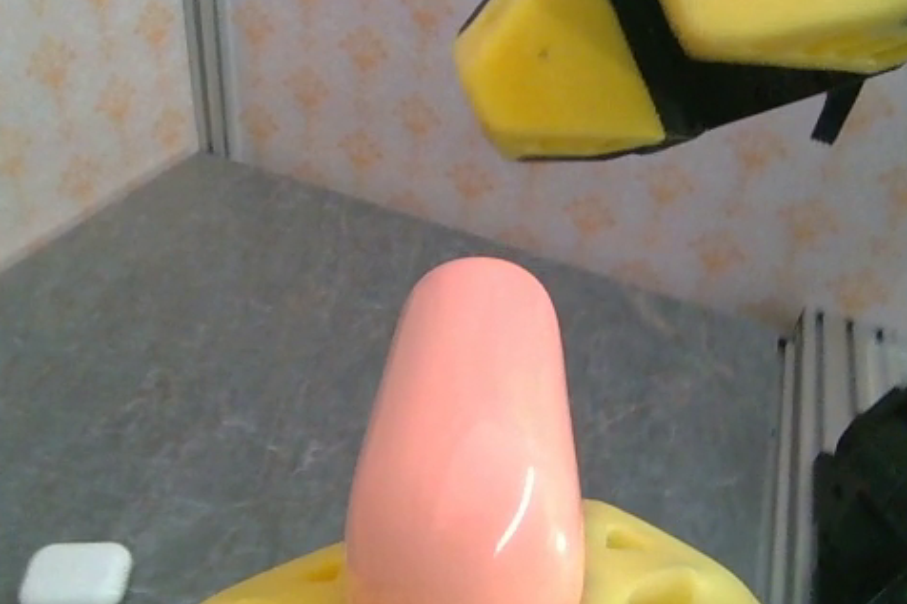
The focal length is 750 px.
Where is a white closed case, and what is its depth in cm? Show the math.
Location: (73, 578)
Edge pixels: (21, 581), (127, 577)
Apparent size = √((127 − 21)² + (581 − 577)²) = 106 px
Actual size ≈ 6.1 cm
Depth = focal length × actual size ÷ apparent size = 750 × 6.1 ÷ 106 = 43.2 cm
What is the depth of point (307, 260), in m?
0.77
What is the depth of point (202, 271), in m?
0.73
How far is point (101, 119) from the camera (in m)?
0.79
